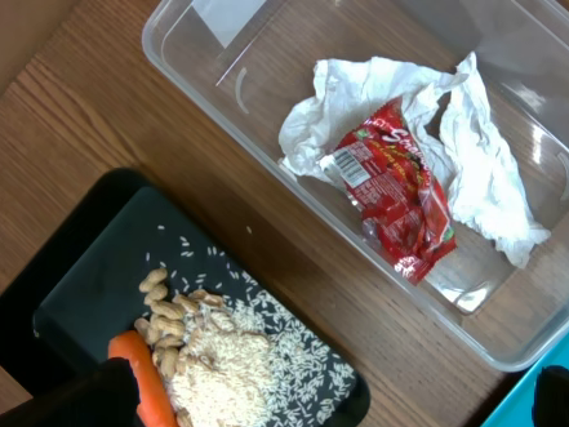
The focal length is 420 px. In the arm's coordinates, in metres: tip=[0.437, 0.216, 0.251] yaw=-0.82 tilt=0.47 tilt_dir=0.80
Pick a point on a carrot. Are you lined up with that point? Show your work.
Carrot: pixel (127, 346)
Going straight down, the gripper lands at: (344, 279)
Gap right in the picture ~ -0.173 m
Gap up in the picture ~ -0.053 m
Picture right, in the arm's axes = (cos(yaw), sin(yaw)) = (cos(-0.82), sin(-0.82)) = (0.682, -0.731)
Picture up, in the arm's axes = (-sin(yaw), cos(yaw)) = (0.731, 0.682)
Move = gap right * picture right + gap up * picture up = -0.173 * (0.682, -0.731) + (-0.053) * (0.731, 0.682) = (-0.157, 0.090) m
Goal = tip + move = (0.437, 0.216) + (-0.157, 0.090) = (0.280, 0.306) m
Distance to move = sqrt((-0.157)**2 + 0.090**2) = 0.181 m
Lined up (within 0.02 m)? 0.181 >= 0.02, so no
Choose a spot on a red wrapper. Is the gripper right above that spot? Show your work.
Red wrapper: pixel (377, 160)
Going straight down, the gripper lands at: (344, 279)
Gap right in the picture ~ 0.022 m
Gap up in the picture ~ 0.089 m
Picture right, in the arm's axes = (cos(yaw), sin(yaw)) = (cos(-0.82), sin(-0.82)) = (0.682, -0.731)
Picture up, in the arm's axes = (-sin(yaw), cos(yaw)) = (0.731, 0.682)
Move = gap right * picture right + gap up * picture up = 0.022 * (0.682, -0.731) + 0.089 * (0.731, 0.682) = (0.080, 0.045) m
Goal = tip + move = (0.437, 0.216) + (0.080, 0.045) = (0.517, 0.261) m
Distance to move = sqrt(0.080**2 + 0.045**2) = 0.092 m
Lined up (within 0.02 m)? 0.092 >= 0.02, so no
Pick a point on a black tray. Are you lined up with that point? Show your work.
Black tray: pixel (58, 296)
Going straight down, the gripper lands at: (344, 279)
Gap right in the picture ~ -0.246 m
Gap up in the picture ~ -0.018 m
Picture right, in the arm's axes = (cos(yaw), sin(yaw)) = (cos(-0.82), sin(-0.82)) = (0.682, -0.731)
Picture up, in the arm's axes = (-sin(yaw), cos(yaw)) = (0.731, 0.682)
Move = gap right * picture right + gap up * picture up = -0.246 * (0.682, -0.731) + (-0.018) * (0.731, 0.682) = (-0.181, 0.168) m
Goal = tip + move = (0.437, 0.216) + (-0.181, 0.168) = (0.256, 0.384) m
Distance to move = sqrt((-0.181)**2 + 0.168**2) = 0.247 m
Lined up (within 0.02 m)? 0.247 >= 0.02, so no
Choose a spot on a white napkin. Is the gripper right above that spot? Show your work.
White napkin: pixel (471, 161)
Going straight down, the gripper lands at: (344, 279)
Gap right in the picture ~ 0.095 m
Gap up in the picture ~ 0.092 m
Picture right, in the arm's axes = (cos(yaw), sin(yaw)) = (cos(-0.82), sin(-0.82)) = (0.682, -0.731)
Picture up, in the arm's axes = (-sin(yaw), cos(yaw)) = (0.731, 0.682)
Move = gap right * picture right + gap up * picture up = 0.095 * (0.682, -0.731) + 0.092 * (0.731, 0.682) = (0.132, -0.007) m
Goal = tip + move = (0.437, 0.216) + (0.132, -0.007) = (0.569, 0.209) m
Distance to move = sqrt(0.132**2 + (-0.007)**2) = 0.132 m
Lined up (within 0.02 m)? 0.132 >= 0.02, so no
